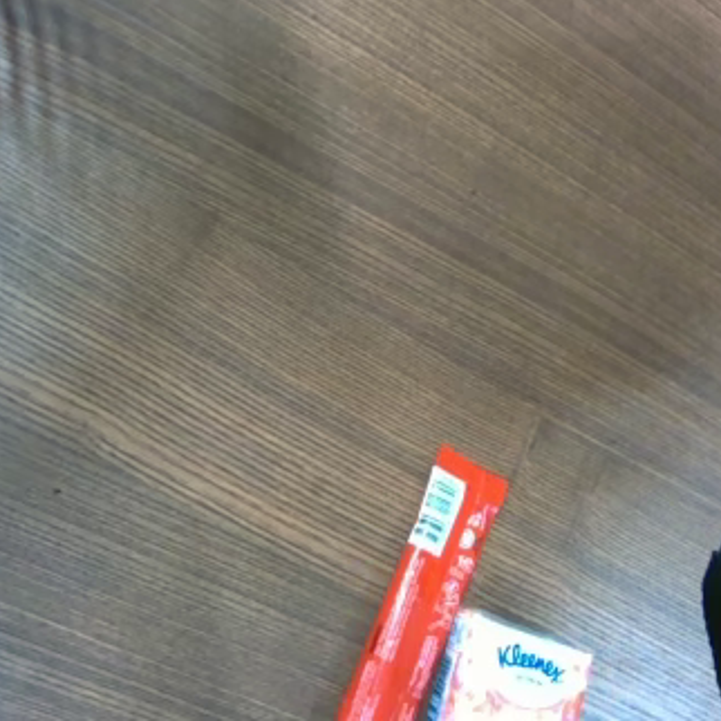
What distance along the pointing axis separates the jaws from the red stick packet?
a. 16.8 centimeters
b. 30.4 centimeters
a.
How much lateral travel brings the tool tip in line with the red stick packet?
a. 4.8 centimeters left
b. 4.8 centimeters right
b.
